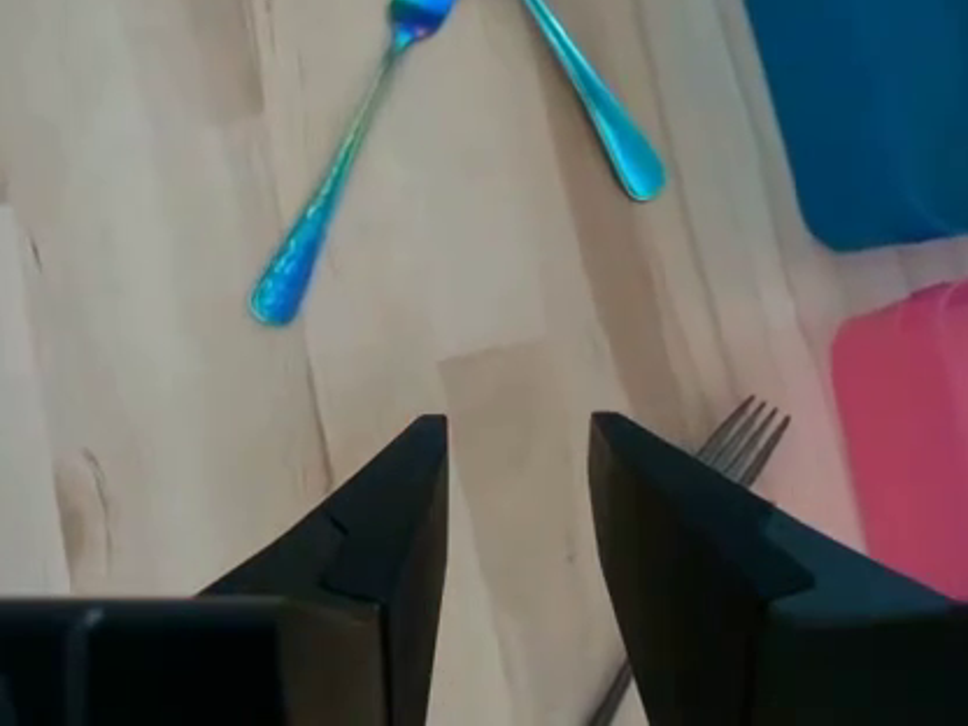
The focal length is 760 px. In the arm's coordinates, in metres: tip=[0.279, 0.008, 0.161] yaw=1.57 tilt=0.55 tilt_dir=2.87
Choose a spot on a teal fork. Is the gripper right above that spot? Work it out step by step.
Teal fork: at (638, 168)
Going straight down, the gripper lands at: (411, 440)
Offset right in the image ≈ 0.091 m
Offset up in the image ≈ 0.109 m
Image right, in the arm's axes = (cos(yaw), sin(yaw)) = (cos(1.57), sin(1.57)) = (0.001, 1.000)
Image up, in the arm's axes = (-sin(yaw), cos(yaw)) = (-1.000, 0.001)
Move = offset right × image right + offset up × image up = 0.091 × (0.001, 1.000) + 0.109 × (-1.000, 0.001) = (-0.109, 0.091) m
Goal = tip + move = (0.279, 0.008) + (-0.109, 0.091) = (0.170, 0.099) m
Length of the move = √((-0.109)² + 0.091²) = 0.142 m
Lined up (within 0.02 m)? 0.142 ≥ 0.02, so no
